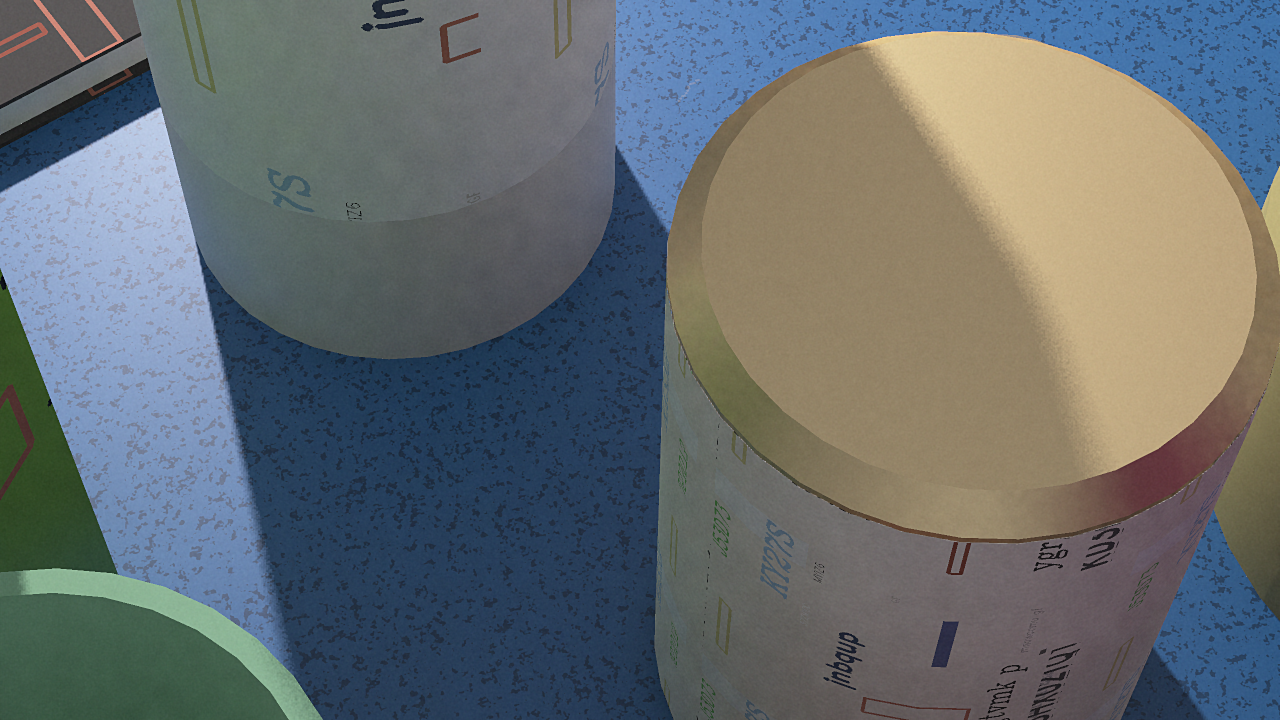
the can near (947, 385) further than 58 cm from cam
no
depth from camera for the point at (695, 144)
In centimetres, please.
42.9
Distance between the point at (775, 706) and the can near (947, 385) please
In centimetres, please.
6.8
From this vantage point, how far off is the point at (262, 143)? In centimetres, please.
35.8
